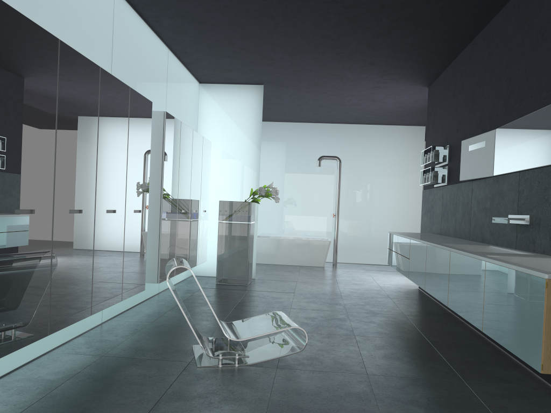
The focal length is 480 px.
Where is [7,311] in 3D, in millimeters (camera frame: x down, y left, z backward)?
(606, 1724, -3067)

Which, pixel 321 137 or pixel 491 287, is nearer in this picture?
pixel 491 287

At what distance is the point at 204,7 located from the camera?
5.77 meters

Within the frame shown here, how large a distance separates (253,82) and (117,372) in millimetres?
6530

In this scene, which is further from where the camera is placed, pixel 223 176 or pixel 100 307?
pixel 223 176

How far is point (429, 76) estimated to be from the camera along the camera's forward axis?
324 inches

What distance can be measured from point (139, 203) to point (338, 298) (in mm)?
3693

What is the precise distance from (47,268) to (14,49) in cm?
152

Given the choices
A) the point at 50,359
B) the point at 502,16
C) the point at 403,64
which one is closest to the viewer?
the point at 50,359

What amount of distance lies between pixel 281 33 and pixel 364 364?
4485 millimetres

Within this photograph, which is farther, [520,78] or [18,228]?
[520,78]

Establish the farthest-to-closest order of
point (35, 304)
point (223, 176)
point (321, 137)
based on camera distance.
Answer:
point (321, 137) > point (223, 176) > point (35, 304)

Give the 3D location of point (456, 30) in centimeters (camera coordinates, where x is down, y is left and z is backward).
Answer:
(-240, -233, -615)

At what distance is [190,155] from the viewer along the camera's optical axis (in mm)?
7394

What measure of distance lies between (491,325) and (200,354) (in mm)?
2482

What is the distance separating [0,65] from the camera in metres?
2.90

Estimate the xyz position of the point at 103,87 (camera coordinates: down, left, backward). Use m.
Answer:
(-1.16, 1.55, -4.29)

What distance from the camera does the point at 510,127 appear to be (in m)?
4.97

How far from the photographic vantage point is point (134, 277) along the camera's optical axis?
5270 mm

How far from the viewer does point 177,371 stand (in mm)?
3946

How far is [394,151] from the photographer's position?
1281 cm

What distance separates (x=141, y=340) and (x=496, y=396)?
10.7ft

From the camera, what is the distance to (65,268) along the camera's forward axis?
3.78 m
